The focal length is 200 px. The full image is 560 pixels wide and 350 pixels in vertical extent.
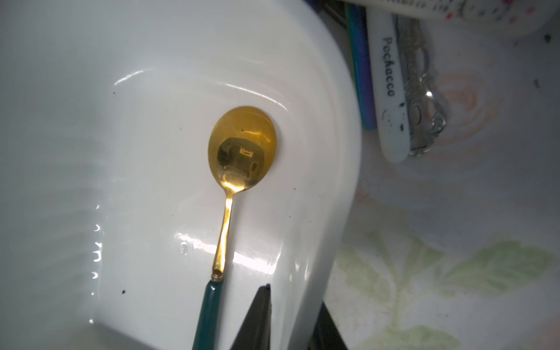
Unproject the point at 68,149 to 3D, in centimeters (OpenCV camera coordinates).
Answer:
(-13.4, -1.7, 12.4)

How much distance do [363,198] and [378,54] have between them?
72 millimetres

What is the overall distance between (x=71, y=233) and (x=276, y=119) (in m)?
0.159

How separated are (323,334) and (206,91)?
0.394 ft

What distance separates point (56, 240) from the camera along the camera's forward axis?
13.2cm

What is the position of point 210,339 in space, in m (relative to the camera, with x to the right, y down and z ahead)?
(-0.048, 0.104, 0.136)

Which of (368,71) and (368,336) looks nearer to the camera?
(368,71)

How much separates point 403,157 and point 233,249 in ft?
0.370

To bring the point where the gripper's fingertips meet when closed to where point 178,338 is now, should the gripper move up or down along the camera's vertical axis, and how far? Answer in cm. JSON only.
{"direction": "down", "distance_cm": 6.1}

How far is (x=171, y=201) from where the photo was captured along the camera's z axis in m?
0.130

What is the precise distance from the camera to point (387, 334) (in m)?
0.131

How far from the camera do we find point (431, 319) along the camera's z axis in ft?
0.414

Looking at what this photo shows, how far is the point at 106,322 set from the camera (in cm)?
15.2

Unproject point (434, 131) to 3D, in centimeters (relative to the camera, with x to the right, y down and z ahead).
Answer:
(8.6, -2.4, 10.9)

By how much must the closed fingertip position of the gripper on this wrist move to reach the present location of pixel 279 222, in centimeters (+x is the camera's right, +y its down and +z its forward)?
(-0.1, -2.4, 3.1)

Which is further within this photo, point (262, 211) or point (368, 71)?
point (262, 211)

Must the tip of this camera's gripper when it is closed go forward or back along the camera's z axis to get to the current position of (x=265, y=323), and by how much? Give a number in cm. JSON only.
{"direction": "back", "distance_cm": 2.2}

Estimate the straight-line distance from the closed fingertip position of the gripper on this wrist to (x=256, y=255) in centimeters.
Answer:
3.9

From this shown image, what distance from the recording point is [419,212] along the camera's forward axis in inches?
4.66

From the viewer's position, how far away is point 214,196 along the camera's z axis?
126 mm

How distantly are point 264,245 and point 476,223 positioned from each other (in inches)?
5.03

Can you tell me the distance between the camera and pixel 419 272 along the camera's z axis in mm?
123

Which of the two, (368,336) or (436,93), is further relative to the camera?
(368,336)

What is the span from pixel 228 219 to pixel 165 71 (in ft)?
0.293

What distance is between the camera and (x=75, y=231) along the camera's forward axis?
13.6cm
